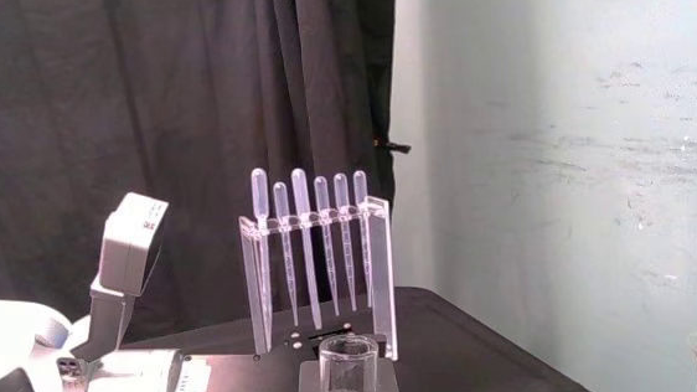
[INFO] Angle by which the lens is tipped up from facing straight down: 79 deg
